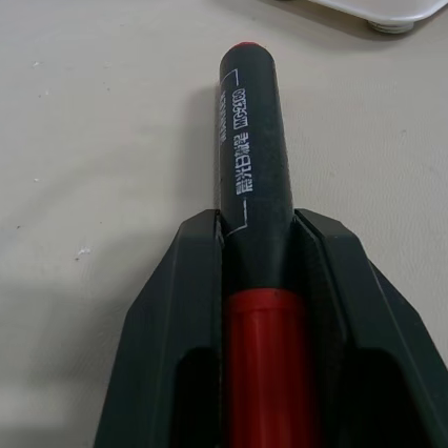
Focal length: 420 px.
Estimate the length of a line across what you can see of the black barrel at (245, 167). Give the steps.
Physical size ≈ 1.7 cm
Edge pixels: (218, 169), (287, 166)
Size in the image = √((287 - 218)² + (169 - 166)²) = 69 px
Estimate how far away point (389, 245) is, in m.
0.104
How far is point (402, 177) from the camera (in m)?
0.117
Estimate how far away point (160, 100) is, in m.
0.151
